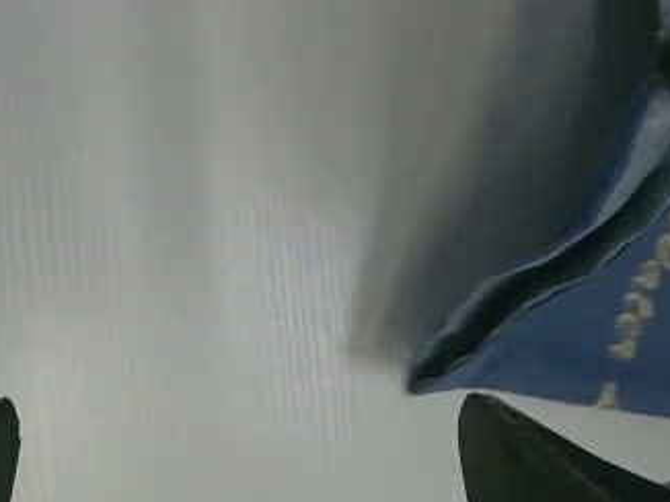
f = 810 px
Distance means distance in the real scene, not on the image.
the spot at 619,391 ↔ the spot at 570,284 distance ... 0.076 metres
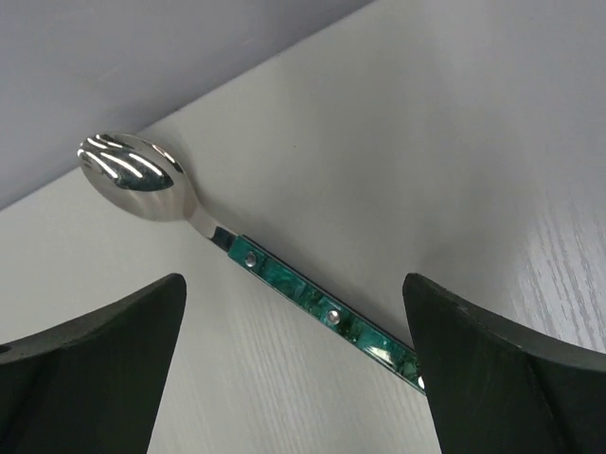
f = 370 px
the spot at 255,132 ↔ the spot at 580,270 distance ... 0.144 metres
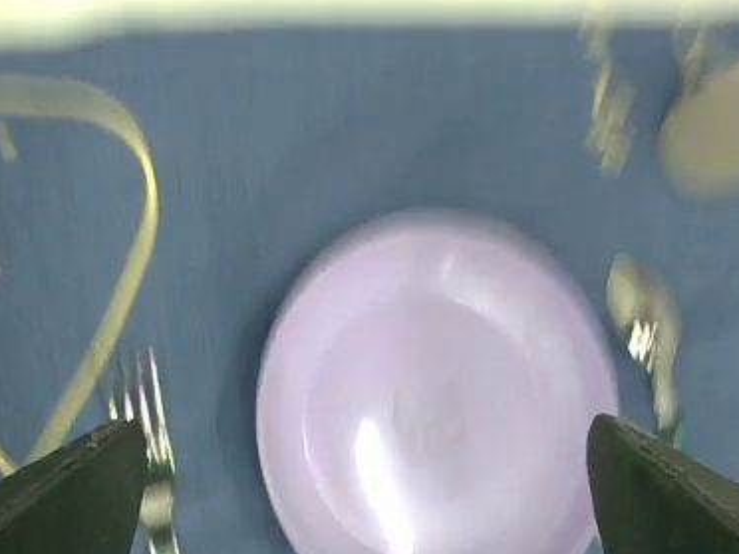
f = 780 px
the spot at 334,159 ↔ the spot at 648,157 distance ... 0.214 metres
